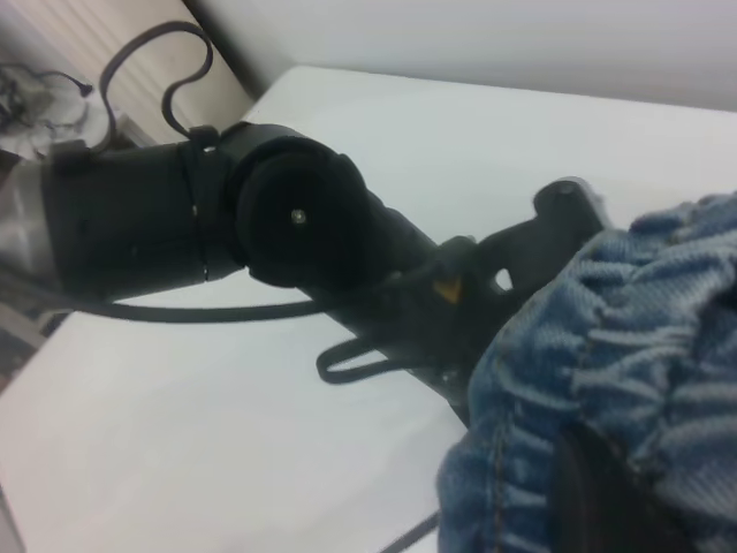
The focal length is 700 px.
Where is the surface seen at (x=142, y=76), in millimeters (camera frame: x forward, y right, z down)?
(839, -261, -245)

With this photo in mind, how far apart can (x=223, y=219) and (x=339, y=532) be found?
27.2 centimetres

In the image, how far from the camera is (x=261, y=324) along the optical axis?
61.7cm

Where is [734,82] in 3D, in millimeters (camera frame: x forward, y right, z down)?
(529, 278, -150)

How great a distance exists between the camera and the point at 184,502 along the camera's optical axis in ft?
1.788

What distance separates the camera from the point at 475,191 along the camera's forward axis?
0.562m

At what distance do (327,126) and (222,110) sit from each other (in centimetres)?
22.9

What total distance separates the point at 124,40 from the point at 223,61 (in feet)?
0.473

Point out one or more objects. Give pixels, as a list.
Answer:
- waistband (644, 347)

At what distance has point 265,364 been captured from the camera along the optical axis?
0.583 m

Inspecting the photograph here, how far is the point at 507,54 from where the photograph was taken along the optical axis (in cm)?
64.2

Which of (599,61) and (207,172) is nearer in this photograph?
(207,172)

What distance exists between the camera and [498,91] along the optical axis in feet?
2.044

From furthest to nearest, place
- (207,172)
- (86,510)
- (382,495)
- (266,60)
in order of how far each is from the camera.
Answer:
(266,60), (86,510), (382,495), (207,172)

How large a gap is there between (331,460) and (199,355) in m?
0.212

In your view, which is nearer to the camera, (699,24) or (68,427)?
(699,24)

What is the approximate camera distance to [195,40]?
2.866ft

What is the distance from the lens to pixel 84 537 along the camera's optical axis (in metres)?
0.591
